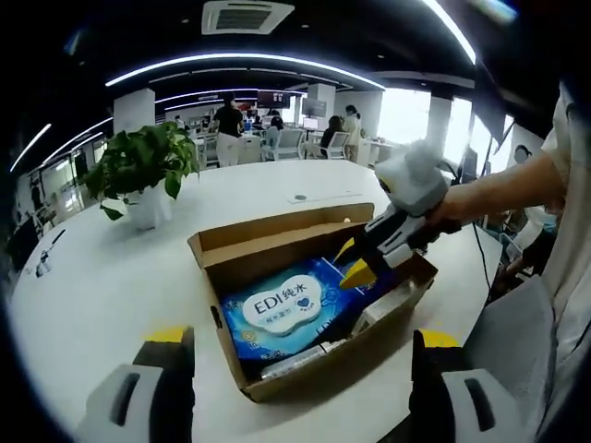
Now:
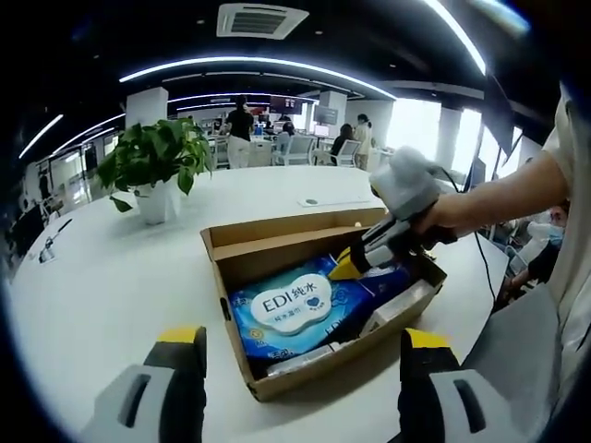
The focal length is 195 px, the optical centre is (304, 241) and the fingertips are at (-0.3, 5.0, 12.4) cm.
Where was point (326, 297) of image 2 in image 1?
[316, 298]
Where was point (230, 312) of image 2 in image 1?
[221, 318]
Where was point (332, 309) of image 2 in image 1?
[323, 309]
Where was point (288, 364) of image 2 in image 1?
[281, 365]
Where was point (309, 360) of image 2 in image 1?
[301, 361]
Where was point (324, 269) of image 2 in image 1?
[314, 269]
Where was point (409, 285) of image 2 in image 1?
[399, 282]
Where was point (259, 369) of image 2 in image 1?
[253, 372]
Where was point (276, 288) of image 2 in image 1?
[267, 290]
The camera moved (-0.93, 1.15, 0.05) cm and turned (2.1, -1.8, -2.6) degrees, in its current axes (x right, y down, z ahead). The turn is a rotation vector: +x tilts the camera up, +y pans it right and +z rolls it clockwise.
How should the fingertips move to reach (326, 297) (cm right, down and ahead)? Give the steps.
Match in image 1: (316, 298)
Lens distortion: too large to triangulate
Depth by eye ≈ 24.6 cm
Right of the camera ≈ 2.8 cm
Down from the camera ≈ 7.4 cm
Offset = (right, down, depth) - fingertips = (2.8, 7.4, 24.6) - (-0.3, 5.0, 12.4) = (3.1, 2.4, 12.2) cm
Would the fingertips close on that exact spot? no
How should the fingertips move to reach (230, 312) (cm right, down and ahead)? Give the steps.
Match in image 1: (221, 318)
Lens distortion: too large to triangulate
Depth by eye ≈ 18.0 cm
Right of the camera ≈ -7.6 cm
Down from the camera ≈ 7.3 cm
Offset = (right, down, depth) - fingertips = (-7.6, 7.3, 18.0) - (-0.3, 5.0, 12.4) = (-7.3, 2.3, 5.6) cm
Would the fingertips close on that exact spot? no
